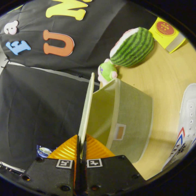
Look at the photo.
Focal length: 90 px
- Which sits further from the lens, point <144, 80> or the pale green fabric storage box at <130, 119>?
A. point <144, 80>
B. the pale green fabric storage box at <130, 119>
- A. point <144, 80>
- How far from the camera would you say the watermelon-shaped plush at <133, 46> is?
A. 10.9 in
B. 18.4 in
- A. 10.9 in
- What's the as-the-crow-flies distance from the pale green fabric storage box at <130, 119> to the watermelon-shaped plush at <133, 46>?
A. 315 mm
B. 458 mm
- A. 315 mm
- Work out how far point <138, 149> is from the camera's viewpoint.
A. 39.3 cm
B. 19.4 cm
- B. 19.4 cm
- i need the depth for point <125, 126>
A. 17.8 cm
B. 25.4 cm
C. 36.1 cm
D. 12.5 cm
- A. 17.8 cm
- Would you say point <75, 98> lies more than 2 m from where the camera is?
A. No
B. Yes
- A. No
